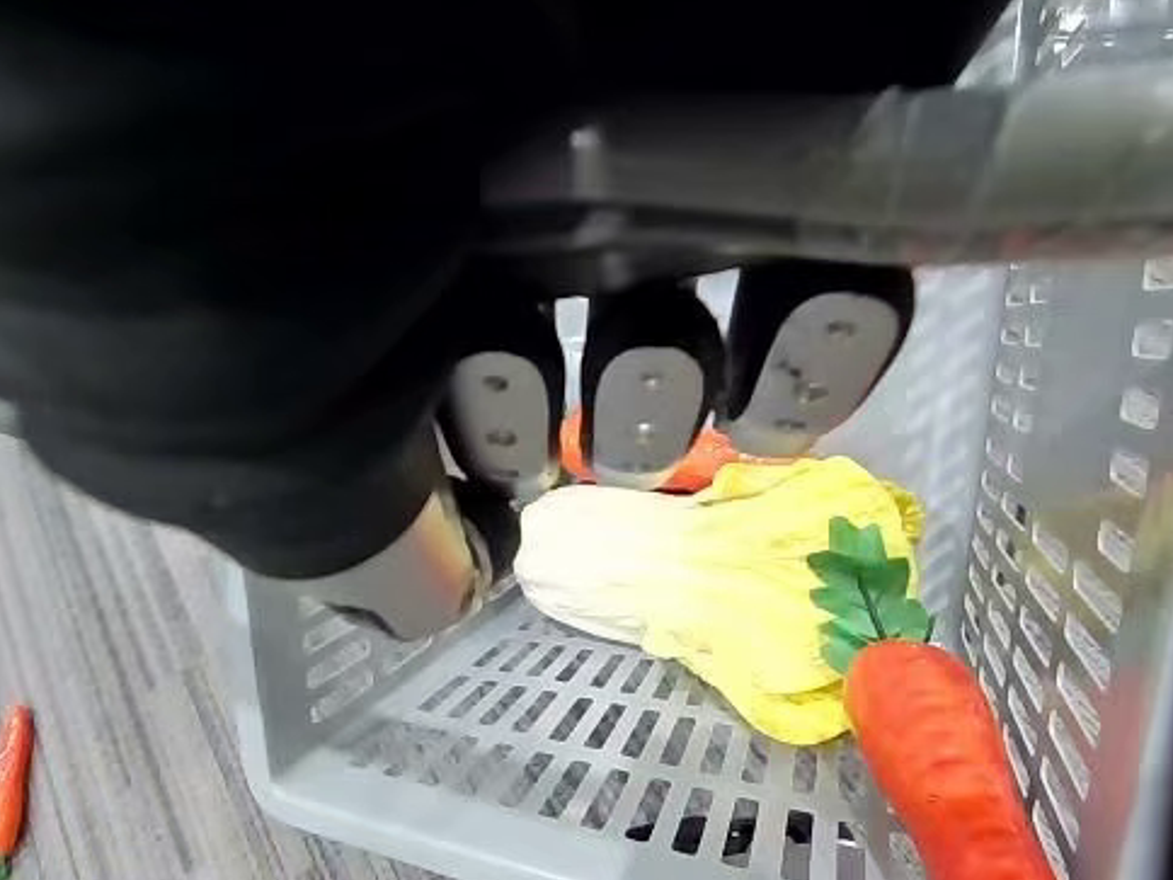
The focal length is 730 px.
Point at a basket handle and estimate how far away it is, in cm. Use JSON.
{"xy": [907, 153], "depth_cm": 5.7}
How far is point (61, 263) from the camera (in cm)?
4.7
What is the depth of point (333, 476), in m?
0.070
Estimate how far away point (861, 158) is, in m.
0.057
